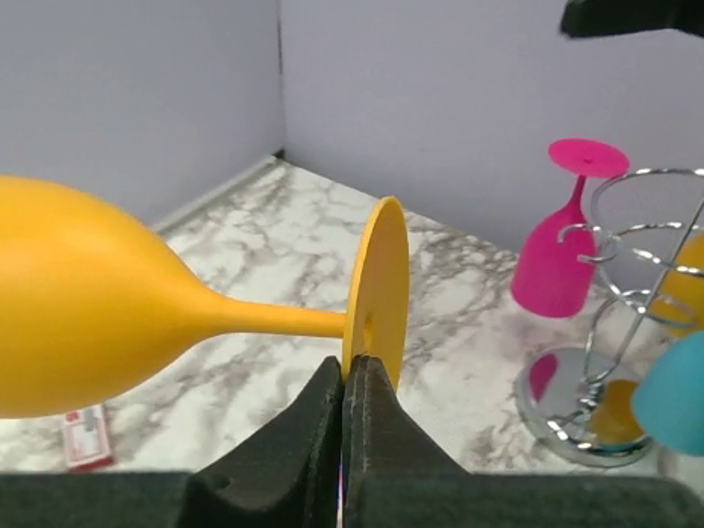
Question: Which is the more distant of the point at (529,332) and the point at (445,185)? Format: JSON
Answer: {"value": "point at (445,185)"}

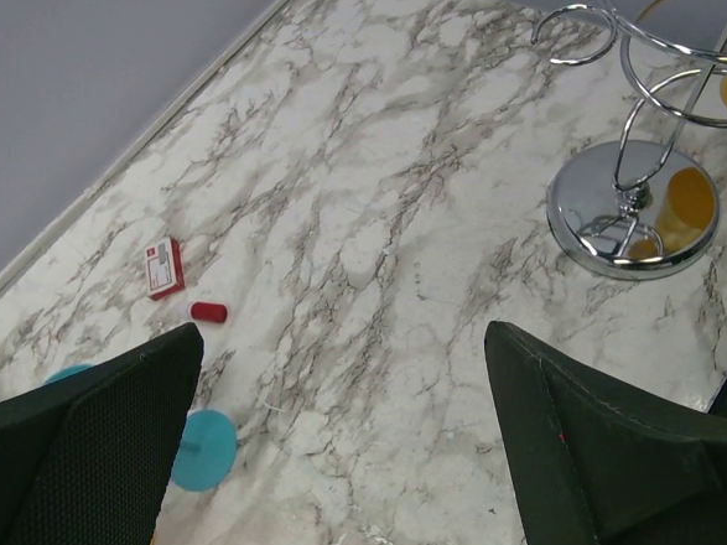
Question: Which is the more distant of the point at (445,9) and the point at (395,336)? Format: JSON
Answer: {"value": "point at (445,9)"}

